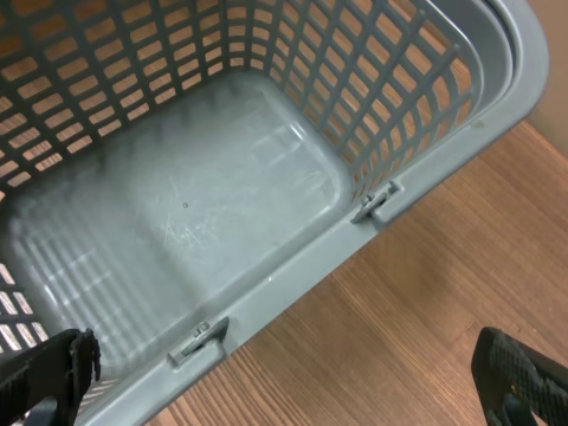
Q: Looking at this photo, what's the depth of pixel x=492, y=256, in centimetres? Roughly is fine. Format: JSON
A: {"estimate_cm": 49}
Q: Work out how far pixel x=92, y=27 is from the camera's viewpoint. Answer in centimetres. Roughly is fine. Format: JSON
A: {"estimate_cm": 32}
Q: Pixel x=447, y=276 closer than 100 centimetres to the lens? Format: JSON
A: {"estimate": true}
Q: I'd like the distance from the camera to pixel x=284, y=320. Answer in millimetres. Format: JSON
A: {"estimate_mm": 431}
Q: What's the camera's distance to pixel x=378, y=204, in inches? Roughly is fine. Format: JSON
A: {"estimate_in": 7}
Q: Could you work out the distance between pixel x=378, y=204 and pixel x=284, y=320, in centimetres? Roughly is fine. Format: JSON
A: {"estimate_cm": 28}
